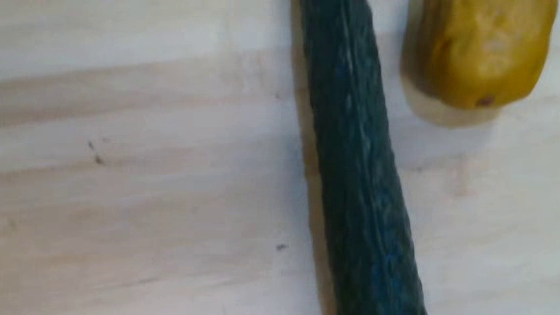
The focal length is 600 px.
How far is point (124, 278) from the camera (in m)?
0.28
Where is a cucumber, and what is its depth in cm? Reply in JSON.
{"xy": [369, 229], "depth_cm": 25.7}
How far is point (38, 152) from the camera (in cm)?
29.0
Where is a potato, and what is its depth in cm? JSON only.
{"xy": [483, 51], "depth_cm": 27.1}
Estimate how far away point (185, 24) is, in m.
0.32
